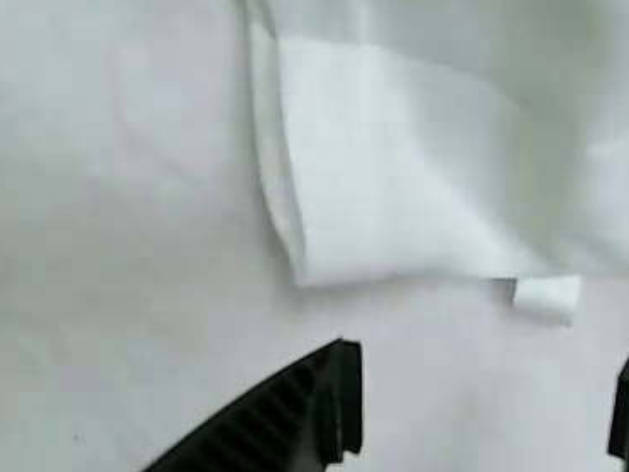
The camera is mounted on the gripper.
the surface at (x=54, y=104) / the small white tag at (x=546, y=296) distance: 110 mm.
the small white tag at (x=546, y=296) camera depth: 166 mm.
the surface at (x=543, y=378) depth from viewpoint: 175 mm.
the surface at (x=411, y=320) depth (from camera): 172 mm.
viewer distance to the surface at (x=511, y=93): 152 mm.
camera depth of the surface at (x=523, y=181): 158 mm.
lens-to-surface at (x=87, y=241) distance: 171 mm.
